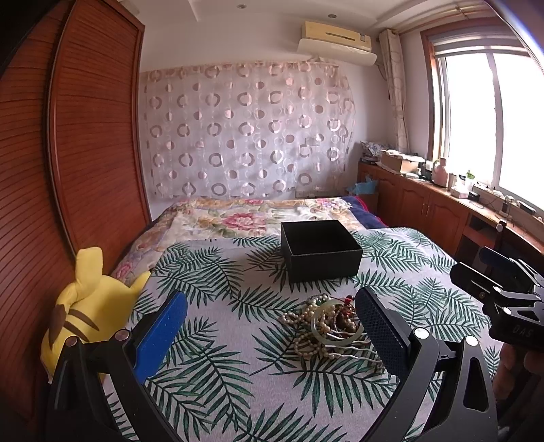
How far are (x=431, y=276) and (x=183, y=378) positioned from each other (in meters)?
0.464

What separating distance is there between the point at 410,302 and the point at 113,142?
130.8cm

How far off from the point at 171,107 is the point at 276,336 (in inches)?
89.02

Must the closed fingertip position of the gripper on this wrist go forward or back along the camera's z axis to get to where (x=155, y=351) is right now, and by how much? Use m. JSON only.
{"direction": "back", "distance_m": 0.061}

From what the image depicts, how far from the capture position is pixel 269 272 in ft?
1.231

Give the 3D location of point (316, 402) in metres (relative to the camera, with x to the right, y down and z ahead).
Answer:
(0.047, 0.182, 0.164)

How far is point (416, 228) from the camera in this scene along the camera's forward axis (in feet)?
4.620

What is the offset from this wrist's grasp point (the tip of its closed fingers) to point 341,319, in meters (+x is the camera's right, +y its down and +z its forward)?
(0.091, 0.080, 0.114)

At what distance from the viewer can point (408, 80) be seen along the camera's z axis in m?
1.444

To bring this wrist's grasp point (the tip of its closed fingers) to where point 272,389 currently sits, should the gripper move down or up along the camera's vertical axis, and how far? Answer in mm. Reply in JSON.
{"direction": "down", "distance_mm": 139}

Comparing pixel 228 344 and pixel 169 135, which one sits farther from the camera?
pixel 169 135

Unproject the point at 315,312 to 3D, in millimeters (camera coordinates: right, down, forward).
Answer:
(56, 107, 257)

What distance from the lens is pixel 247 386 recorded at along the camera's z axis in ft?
0.607

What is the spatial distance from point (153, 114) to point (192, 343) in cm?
229.3

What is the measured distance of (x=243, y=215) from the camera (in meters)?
1.351

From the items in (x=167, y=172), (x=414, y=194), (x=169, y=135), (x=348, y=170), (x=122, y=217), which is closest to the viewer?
(x=122, y=217)

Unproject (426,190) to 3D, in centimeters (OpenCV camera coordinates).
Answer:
(118.0, -31.2, 126.0)

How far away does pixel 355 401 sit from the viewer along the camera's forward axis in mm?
157

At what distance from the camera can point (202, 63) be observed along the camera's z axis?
153.5cm

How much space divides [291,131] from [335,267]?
1978 millimetres

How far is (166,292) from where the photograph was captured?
317 mm

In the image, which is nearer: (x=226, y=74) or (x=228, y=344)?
(x=228, y=344)

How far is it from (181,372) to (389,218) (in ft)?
6.620

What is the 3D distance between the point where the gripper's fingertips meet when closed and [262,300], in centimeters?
19.6

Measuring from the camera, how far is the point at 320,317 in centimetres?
25.1

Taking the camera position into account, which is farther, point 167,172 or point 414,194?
point 167,172

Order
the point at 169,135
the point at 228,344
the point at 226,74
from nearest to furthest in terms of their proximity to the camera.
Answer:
the point at 228,344
the point at 226,74
the point at 169,135
